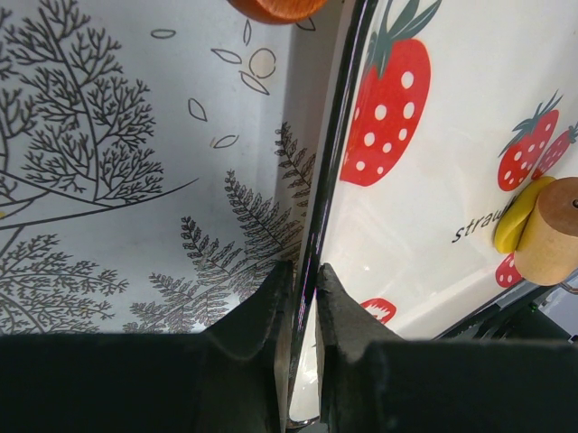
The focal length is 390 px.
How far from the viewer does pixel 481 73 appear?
14.2 cm

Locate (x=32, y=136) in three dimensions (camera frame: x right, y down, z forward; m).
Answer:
(-0.049, -0.015, 0.077)

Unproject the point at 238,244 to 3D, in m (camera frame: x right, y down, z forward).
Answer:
(-0.016, 0.009, 0.128)

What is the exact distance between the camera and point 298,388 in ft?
0.681

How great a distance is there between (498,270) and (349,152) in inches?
10.44

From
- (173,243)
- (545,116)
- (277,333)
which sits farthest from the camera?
(545,116)

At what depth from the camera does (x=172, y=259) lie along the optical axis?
11.6 cm

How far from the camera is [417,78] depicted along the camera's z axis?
12.4 centimetres

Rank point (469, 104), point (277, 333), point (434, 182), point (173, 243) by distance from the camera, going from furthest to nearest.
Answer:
point (434, 182), point (469, 104), point (173, 243), point (277, 333)

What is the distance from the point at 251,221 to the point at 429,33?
7.9cm

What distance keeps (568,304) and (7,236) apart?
90.3cm

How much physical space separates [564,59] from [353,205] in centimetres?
12.4

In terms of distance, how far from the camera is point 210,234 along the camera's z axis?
11.8 cm

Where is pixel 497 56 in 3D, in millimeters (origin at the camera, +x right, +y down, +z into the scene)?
(78, -60, 141)

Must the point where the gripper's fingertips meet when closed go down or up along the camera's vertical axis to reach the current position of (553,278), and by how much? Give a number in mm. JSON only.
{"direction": "down", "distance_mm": 22}

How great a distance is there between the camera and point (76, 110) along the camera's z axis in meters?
0.078

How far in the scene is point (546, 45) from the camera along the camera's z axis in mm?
155

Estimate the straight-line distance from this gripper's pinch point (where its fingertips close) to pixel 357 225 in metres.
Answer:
0.030

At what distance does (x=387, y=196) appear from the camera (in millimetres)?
158

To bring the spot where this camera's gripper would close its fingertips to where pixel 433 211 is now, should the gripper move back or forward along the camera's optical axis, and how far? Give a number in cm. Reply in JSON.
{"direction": "forward", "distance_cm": 4.0}

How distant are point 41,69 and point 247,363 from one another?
6.4 cm

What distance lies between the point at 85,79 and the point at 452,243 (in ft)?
0.689

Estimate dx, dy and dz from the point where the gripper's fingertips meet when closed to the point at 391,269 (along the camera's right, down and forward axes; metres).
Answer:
(0.049, 0.008, 0.054)

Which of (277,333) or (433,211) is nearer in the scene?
(277,333)

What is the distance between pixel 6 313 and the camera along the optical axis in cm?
9.6

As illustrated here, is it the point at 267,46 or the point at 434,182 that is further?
the point at 434,182
